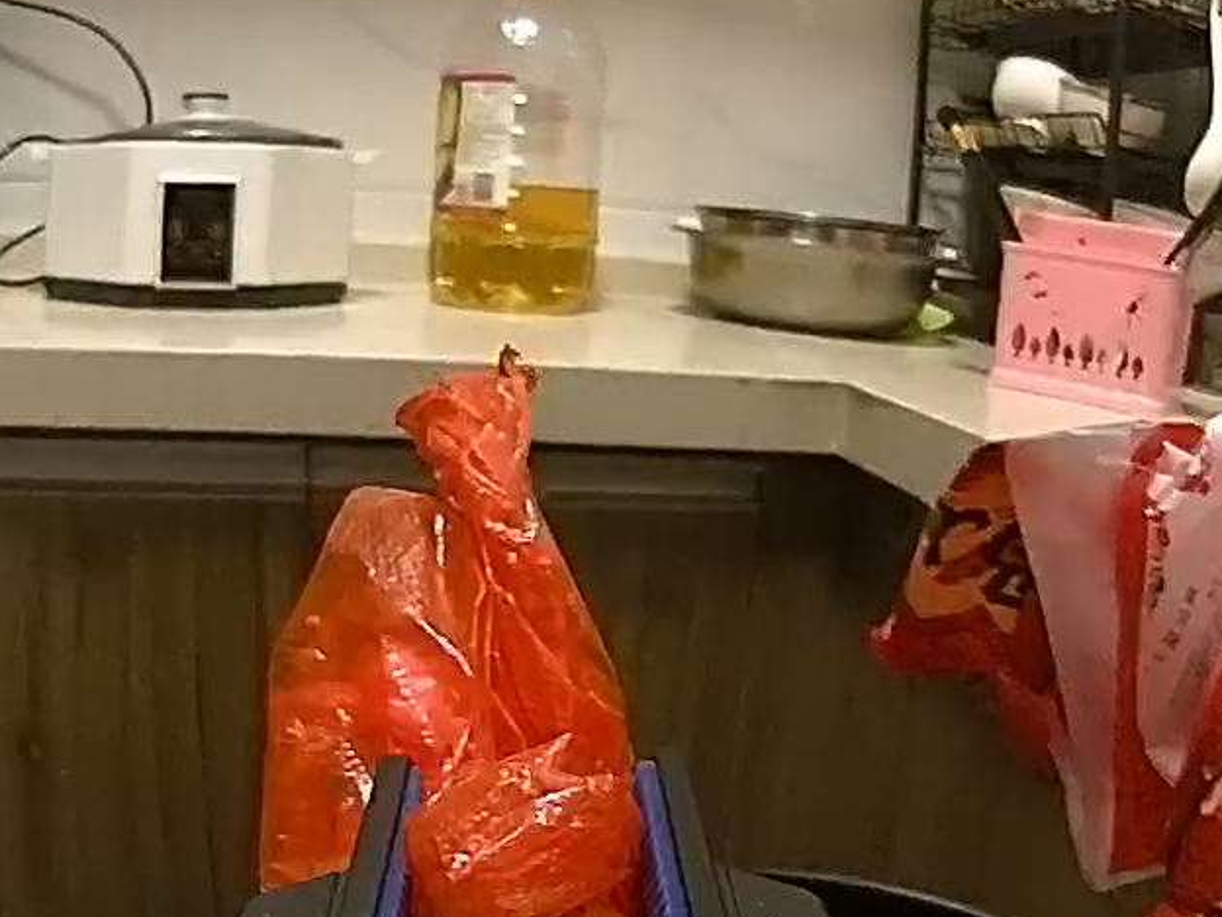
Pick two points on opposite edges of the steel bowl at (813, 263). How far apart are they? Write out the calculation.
Real size ≈ 23.5 cm
Opposite edges: (690, 260), (928, 287)
Size in the image = √((928 - 690)² + (287 - 260)²) = 240 px
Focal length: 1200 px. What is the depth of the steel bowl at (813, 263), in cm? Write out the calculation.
Distance from the camera = focal length · real size / size in the image = 1200 · 23.5 / 240 = 117.5 cm
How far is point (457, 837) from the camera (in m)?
0.11
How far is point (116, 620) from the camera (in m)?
0.73
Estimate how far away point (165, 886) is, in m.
0.78
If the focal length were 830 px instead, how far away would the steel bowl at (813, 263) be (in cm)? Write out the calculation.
Distance from the camera = focal length · real size / size in the image = 830 · 23.5 / 240 = 81.3 cm
